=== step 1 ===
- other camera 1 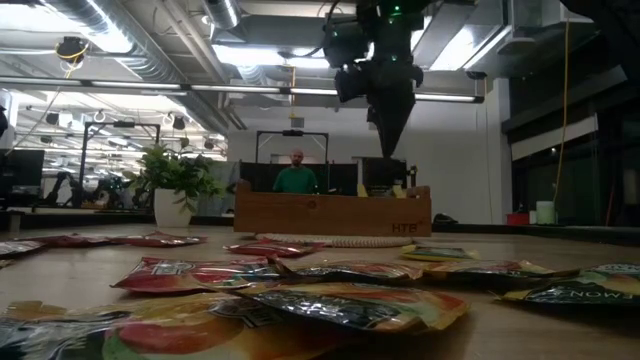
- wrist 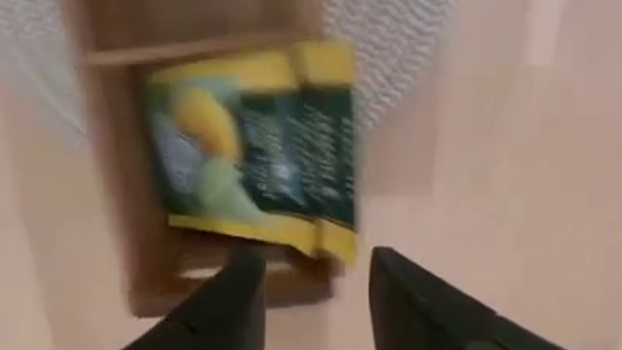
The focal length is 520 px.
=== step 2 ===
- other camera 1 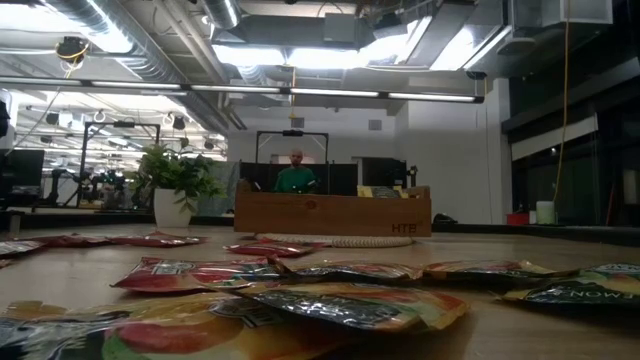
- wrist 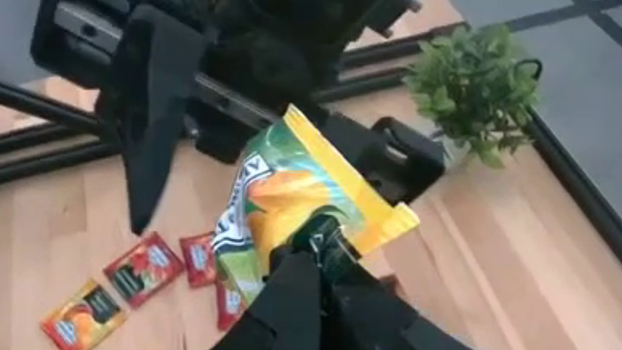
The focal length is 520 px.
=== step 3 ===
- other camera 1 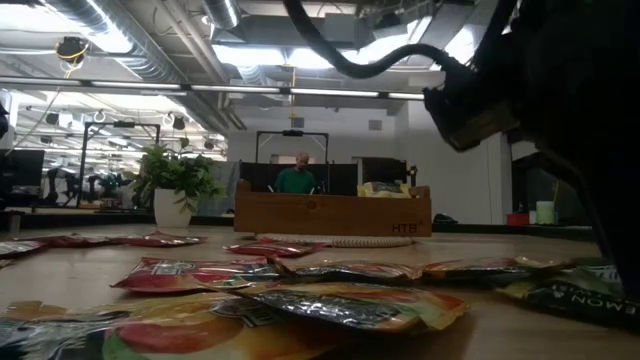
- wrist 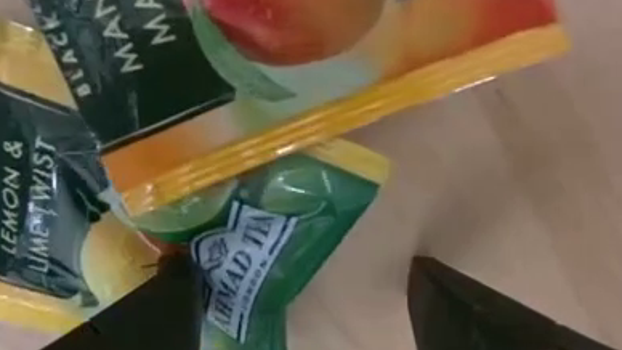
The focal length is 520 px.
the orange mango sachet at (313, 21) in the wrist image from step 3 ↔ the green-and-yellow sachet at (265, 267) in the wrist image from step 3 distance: 43 millimetres.
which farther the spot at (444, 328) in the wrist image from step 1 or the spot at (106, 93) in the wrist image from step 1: The spot at (106, 93) in the wrist image from step 1.
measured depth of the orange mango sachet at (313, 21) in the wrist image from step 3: 82 millimetres.
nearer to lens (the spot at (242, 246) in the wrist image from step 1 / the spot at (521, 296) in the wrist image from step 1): The spot at (242, 246) in the wrist image from step 1.
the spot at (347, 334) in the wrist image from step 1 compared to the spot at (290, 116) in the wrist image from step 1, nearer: The spot at (290, 116) in the wrist image from step 1.
